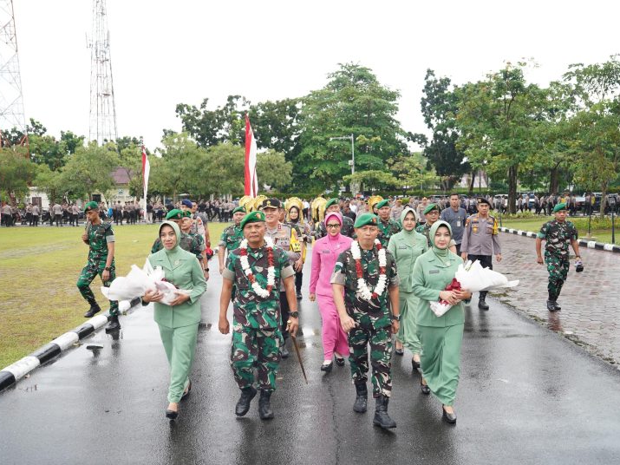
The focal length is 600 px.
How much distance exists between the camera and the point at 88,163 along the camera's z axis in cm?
4843

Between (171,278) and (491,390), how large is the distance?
3357 mm

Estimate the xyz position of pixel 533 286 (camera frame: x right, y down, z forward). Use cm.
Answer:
(467, 113, 1267)

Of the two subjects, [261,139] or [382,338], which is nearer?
[382,338]

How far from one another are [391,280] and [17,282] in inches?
455

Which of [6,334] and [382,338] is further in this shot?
[6,334]

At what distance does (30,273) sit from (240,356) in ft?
40.7

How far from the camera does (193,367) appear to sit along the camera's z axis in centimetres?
714

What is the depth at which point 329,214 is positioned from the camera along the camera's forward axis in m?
7.10

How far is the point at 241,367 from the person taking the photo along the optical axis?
5253mm

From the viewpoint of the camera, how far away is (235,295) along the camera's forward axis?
542cm

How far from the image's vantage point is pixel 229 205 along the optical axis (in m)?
45.1

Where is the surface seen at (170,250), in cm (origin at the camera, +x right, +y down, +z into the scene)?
(-136, 17, 586)

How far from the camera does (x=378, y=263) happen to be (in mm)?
5236

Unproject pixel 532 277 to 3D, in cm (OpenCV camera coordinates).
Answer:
(515, 103, 1403)

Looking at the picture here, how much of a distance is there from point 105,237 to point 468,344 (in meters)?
5.38

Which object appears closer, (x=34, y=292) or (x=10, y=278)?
(x=34, y=292)

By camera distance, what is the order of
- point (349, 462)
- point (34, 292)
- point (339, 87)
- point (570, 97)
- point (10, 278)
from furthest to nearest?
point (339, 87) > point (570, 97) > point (10, 278) > point (34, 292) > point (349, 462)

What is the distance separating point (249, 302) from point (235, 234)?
3384mm

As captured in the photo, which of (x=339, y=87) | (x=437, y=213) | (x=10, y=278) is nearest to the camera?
(x=437, y=213)

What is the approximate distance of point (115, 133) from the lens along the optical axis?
56301 mm

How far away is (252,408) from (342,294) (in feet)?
4.83

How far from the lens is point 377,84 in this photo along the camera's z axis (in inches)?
2223
